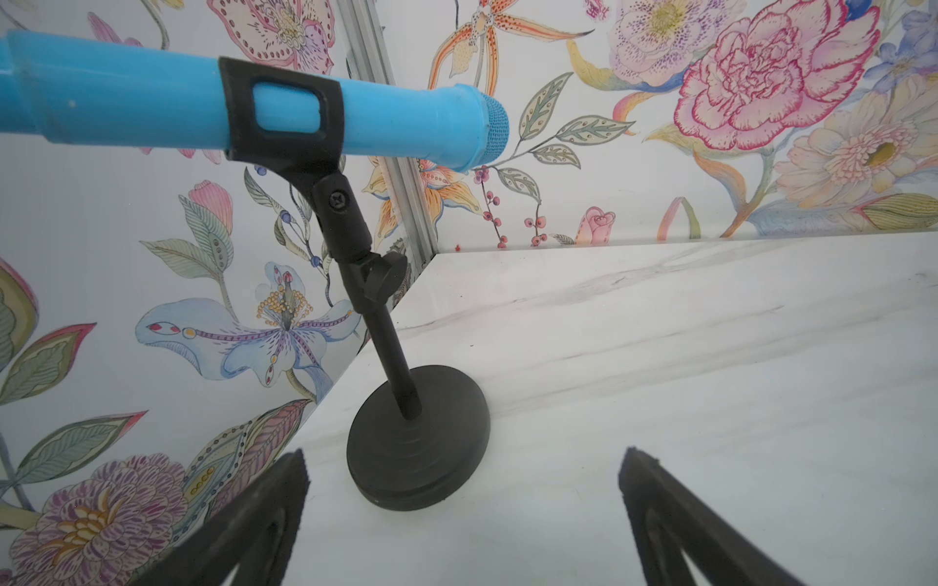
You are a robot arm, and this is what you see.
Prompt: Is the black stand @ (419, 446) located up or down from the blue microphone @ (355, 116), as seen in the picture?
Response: down

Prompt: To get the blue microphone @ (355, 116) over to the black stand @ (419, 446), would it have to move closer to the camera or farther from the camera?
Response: farther

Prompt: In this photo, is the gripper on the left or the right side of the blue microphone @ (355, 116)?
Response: right

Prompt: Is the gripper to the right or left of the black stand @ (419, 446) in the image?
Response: right

